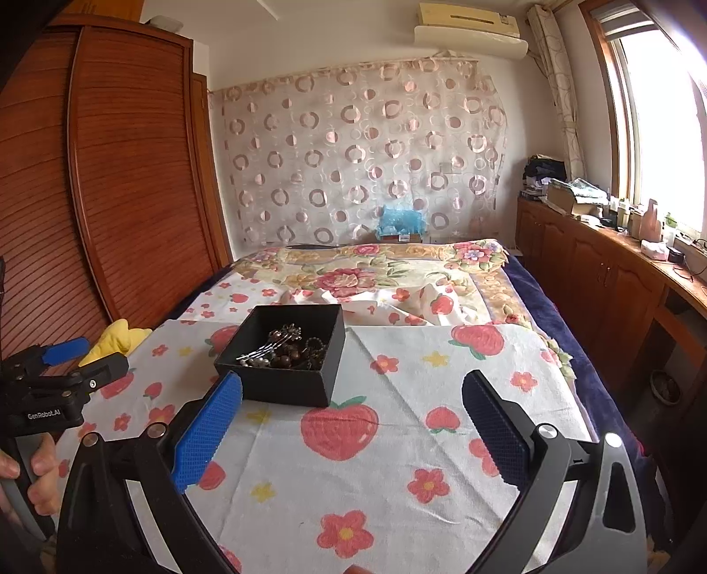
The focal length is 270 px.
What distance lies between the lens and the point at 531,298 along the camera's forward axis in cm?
88.5

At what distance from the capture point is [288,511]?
0.560 feet

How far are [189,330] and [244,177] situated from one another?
6.467 feet

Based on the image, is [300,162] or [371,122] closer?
[371,122]

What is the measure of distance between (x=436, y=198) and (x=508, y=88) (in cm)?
115.6

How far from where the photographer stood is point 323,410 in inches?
10.69

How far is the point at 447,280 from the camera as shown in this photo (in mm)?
1085

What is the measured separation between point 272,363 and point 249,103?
2.249 meters

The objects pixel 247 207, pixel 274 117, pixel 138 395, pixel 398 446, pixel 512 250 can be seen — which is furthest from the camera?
pixel 247 207

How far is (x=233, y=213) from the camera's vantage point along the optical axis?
214.4 cm

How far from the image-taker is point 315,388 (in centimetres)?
25.8

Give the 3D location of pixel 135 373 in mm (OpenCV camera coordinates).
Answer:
(-353, 124, 327)

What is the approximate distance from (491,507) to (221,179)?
2523 mm

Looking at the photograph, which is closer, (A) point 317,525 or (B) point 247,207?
(A) point 317,525

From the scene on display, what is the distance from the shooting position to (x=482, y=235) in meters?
1.950

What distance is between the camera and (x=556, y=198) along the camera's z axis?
1264 millimetres

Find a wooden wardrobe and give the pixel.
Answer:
[111,177]

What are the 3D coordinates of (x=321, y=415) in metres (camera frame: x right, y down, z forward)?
(-0.032, 0.123, 0.266)
